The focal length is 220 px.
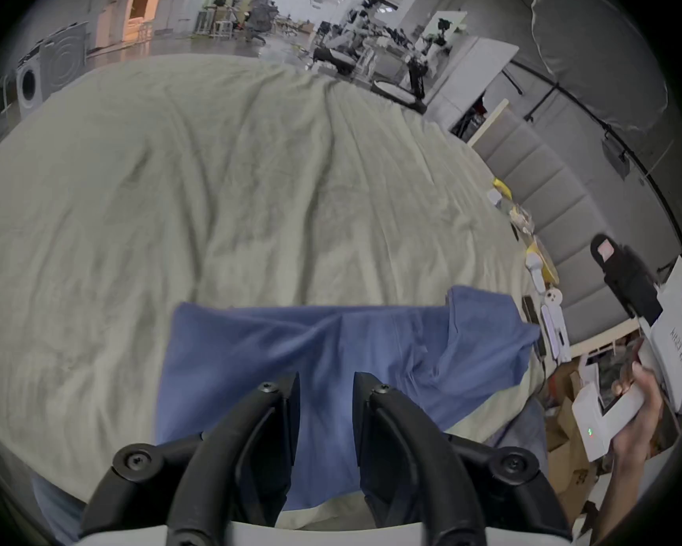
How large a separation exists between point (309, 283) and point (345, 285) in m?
0.037

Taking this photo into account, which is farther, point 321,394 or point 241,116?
point 241,116

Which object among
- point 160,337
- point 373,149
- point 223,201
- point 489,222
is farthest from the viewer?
point 489,222

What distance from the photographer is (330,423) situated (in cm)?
15.3

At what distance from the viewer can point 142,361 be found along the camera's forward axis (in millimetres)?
113

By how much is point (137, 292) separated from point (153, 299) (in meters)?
0.018

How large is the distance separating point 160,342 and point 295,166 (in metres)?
0.264

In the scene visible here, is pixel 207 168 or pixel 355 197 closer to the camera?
pixel 207 168

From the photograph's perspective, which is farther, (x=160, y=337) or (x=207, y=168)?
(x=207, y=168)

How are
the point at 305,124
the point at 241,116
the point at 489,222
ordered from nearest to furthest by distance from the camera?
the point at 241,116
the point at 305,124
the point at 489,222

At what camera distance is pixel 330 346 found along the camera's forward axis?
184 millimetres

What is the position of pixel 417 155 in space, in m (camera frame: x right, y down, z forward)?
(0.201, -0.302, 0.512)

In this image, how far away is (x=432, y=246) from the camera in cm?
33.2

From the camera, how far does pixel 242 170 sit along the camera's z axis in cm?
24.0

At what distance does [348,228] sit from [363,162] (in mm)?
175

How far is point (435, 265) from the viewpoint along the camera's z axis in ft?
1.025

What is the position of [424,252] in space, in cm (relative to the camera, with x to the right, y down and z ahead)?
(12.3, -3.0, 31.5)

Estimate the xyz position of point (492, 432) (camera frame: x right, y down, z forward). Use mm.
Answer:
(222, 225, 220)

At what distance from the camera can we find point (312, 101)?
43.7 centimetres

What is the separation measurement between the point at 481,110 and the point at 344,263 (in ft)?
13.876

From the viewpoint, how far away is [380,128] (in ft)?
1.657

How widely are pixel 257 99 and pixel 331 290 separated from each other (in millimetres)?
429

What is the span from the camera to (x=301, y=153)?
0.304 metres
